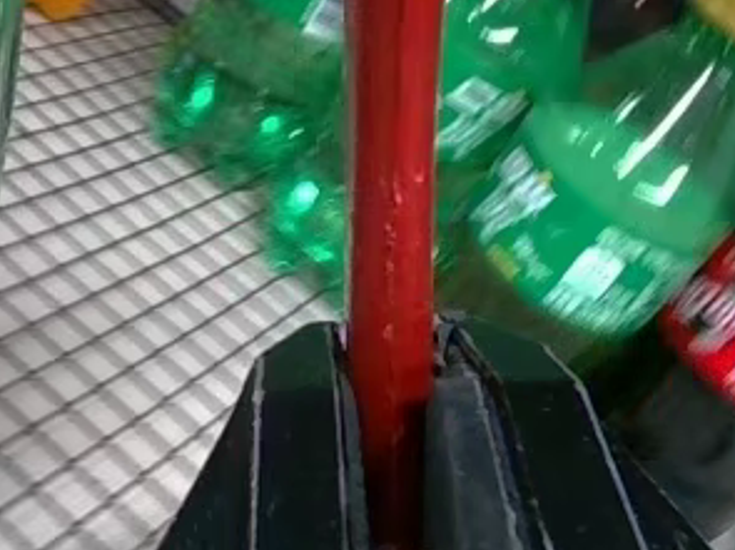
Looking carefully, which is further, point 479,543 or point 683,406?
point 683,406

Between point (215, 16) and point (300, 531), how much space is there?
0.27 m

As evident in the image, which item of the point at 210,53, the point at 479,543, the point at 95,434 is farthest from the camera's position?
the point at 210,53

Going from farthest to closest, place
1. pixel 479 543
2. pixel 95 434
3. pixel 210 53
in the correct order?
pixel 210 53 > pixel 95 434 > pixel 479 543

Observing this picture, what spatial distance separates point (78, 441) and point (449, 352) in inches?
6.34

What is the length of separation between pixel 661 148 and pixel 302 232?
0.395ft

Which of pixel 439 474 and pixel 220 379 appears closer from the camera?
pixel 439 474

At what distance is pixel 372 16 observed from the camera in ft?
0.25

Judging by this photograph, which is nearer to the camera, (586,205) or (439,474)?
(439,474)

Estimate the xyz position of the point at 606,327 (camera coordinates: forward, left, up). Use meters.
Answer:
(0.262, -0.062, -0.013)

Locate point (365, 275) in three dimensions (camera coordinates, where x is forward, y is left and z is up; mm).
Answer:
(79, 0, 0)

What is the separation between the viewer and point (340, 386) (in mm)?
82

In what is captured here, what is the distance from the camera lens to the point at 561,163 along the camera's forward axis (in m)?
0.25

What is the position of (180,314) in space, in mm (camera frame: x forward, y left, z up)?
(283, 54, -11)

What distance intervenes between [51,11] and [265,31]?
102 millimetres

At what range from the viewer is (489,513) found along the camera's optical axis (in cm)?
6.9

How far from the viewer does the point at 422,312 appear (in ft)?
0.26

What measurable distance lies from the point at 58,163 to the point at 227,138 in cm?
5.6

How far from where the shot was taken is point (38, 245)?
0.27 m

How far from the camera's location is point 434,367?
84 mm

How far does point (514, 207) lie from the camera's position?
0.26m

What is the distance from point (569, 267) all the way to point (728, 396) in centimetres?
6.0

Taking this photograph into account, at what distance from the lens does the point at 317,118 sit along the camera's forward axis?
0.31 m
